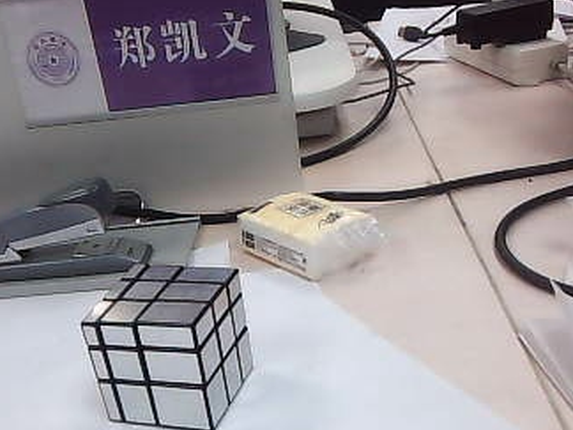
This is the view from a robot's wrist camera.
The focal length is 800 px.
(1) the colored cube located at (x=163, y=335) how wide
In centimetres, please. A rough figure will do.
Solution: About 8 centimetres across.
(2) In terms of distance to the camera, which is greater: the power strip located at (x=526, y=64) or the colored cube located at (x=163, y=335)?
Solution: The farther one is the power strip.
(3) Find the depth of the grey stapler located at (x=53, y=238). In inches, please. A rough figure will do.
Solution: I'd estimate 21 inches.
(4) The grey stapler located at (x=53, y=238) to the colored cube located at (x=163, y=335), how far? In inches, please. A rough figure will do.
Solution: Somewhere around 8 inches.
